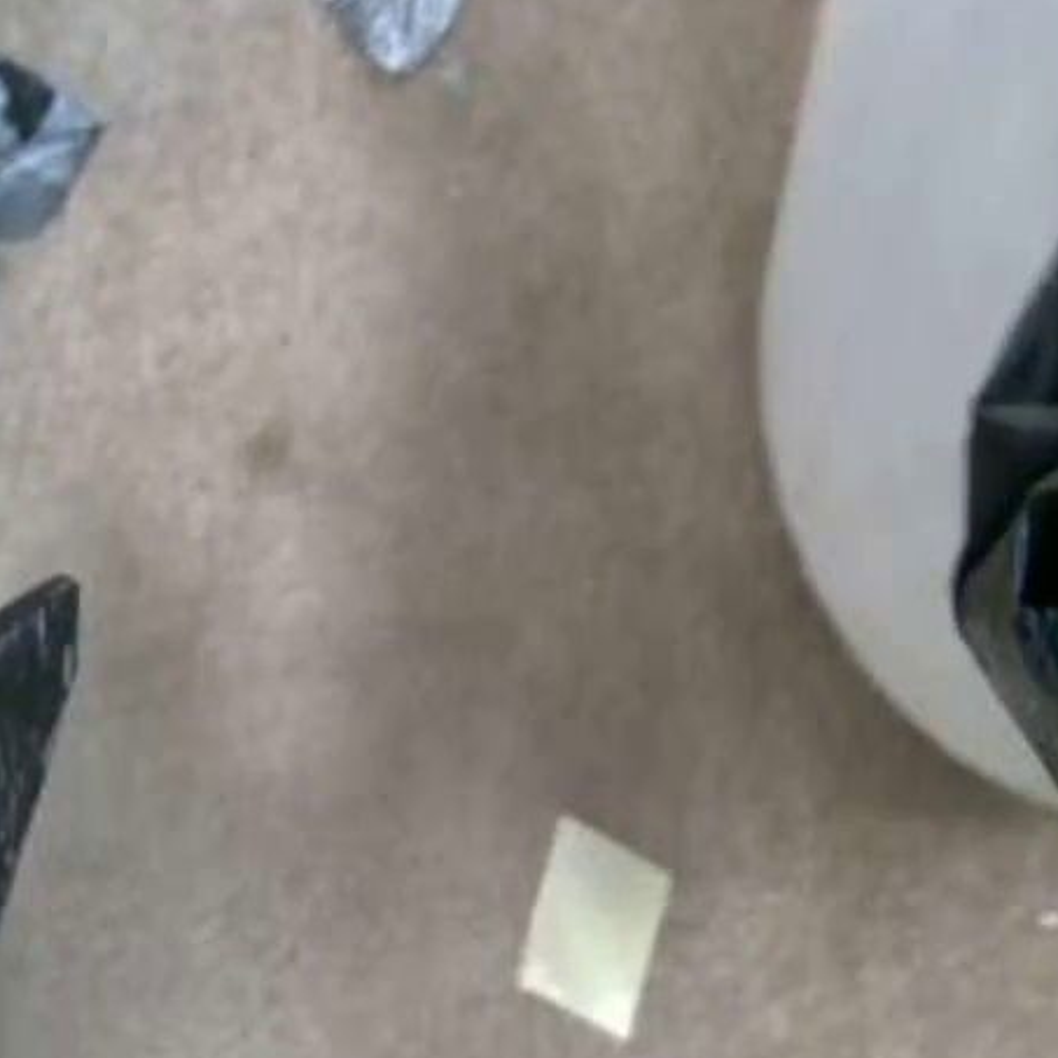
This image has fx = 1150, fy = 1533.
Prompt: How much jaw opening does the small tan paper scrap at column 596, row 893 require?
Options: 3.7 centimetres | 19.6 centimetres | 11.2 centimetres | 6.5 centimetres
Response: 3.7 centimetres

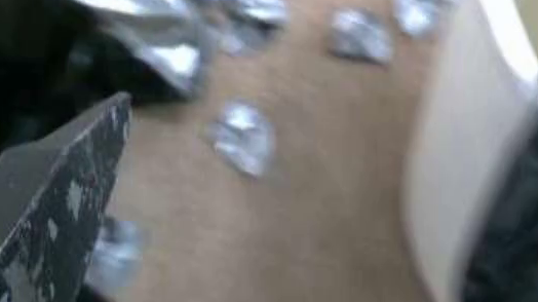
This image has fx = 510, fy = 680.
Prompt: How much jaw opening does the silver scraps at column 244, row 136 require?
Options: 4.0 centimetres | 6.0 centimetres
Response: 6.0 centimetres

